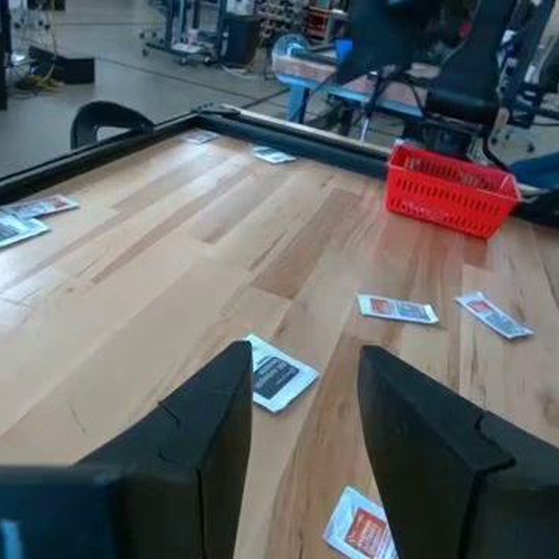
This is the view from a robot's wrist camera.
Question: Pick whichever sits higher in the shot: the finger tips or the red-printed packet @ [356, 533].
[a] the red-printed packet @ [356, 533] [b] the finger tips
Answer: b

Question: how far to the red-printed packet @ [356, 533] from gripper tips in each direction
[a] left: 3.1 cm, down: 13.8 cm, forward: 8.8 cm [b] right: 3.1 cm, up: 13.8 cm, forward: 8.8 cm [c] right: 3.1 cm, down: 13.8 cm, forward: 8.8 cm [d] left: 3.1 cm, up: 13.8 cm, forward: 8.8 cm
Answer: c

